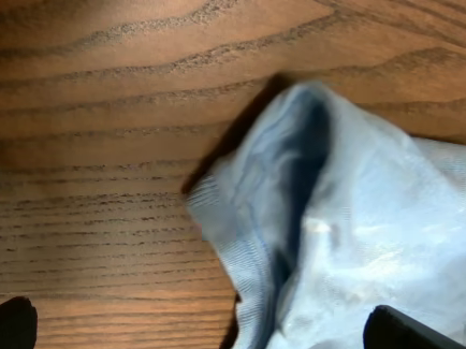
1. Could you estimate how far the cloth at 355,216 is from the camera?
about 5.6 inches
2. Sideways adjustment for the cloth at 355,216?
2.5 inches right
